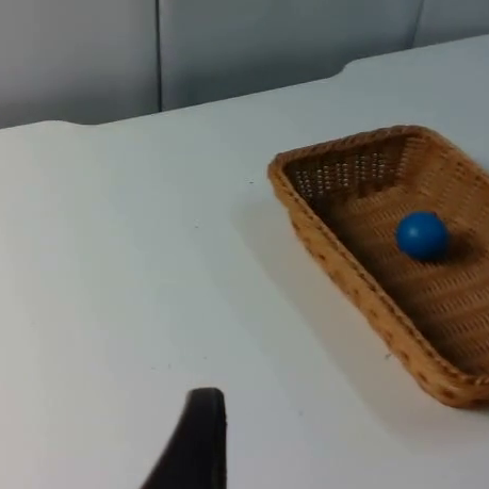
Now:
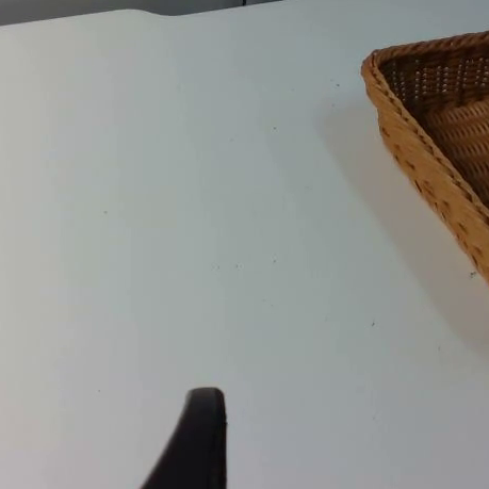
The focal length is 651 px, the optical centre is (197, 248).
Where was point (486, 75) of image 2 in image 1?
[381, 167]
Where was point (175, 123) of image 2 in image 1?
[99, 229]
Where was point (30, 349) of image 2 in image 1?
out of view
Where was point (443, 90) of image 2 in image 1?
[345, 183]
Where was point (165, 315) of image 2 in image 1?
[99, 426]
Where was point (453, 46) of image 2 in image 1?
[348, 145]
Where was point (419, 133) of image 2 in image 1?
[323, 230]
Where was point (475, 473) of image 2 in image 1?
out of view
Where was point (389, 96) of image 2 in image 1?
[294, 196]
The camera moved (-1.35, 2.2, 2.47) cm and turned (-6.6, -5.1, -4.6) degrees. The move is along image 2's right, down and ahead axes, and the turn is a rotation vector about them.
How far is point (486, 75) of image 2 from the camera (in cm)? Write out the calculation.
Match in image 1: (381, 167)
Lens distortion: small
Without the rotation = (381, 167) rotated by (6.6, 5.1, 4.6) degrees = (459, 104)
Shift in y = 104 - 75 = 29 px
Pixels from centre = 104 - 248 = -144 px
Depth = (focal length * move down - pixels from centre * move ahead) / shift = (651 * 2.2 - (-144) * 2.47) / 29 = (1432.2 - (-355.68)) / 29 = 1787.88 / 29 = 61.7 cm
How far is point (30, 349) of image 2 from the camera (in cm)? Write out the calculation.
Match in image 1: out of view, so can't triangulate
Depth ~ 46.2 cm
